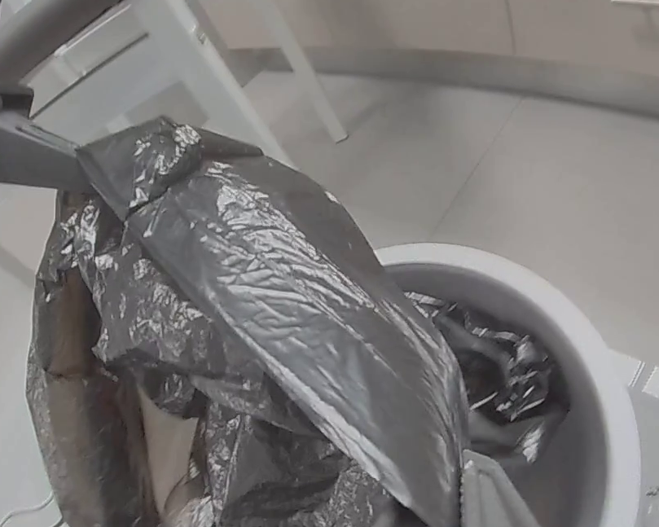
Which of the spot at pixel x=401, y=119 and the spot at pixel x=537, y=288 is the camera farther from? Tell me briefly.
The spot at pixel x=401, y=119 is the farther one.
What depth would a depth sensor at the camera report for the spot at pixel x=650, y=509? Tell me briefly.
Approximately 264 mm.
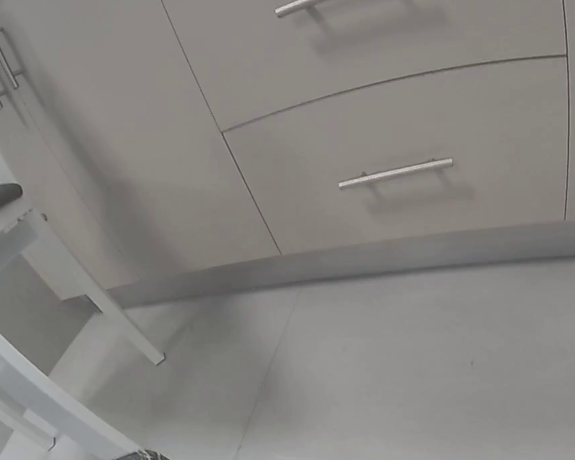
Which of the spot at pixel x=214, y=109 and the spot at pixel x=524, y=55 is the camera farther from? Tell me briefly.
The spot at pixel x=214, y=109 is the farther one.
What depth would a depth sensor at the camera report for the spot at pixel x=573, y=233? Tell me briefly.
Approximately 443 mm.
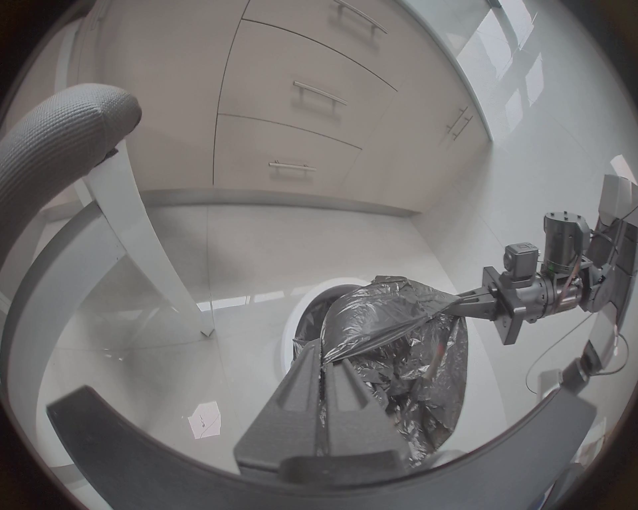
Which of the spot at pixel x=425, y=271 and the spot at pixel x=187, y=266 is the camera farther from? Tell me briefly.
The spot at pixel x=425, y=271 is the farther one.
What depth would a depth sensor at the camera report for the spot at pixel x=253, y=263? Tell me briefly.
Approximately 503 mm.
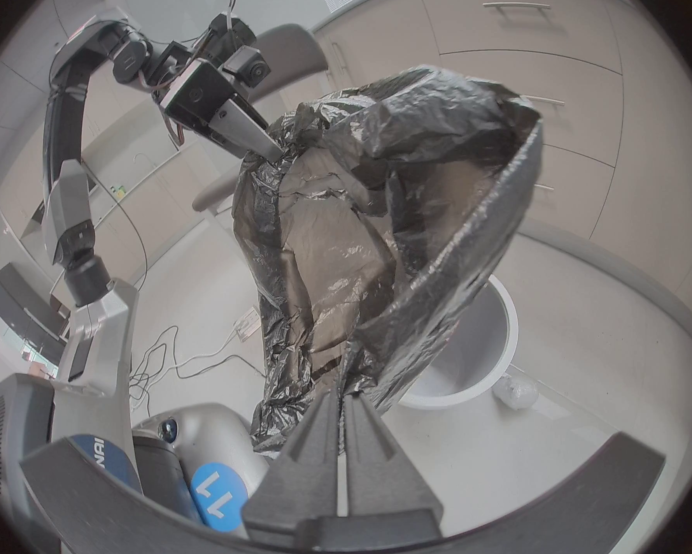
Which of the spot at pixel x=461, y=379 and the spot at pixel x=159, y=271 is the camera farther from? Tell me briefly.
The spot at pixel x=159, y=271 is the farther one.
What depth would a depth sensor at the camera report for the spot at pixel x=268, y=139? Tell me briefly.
Approximately 122 mm.
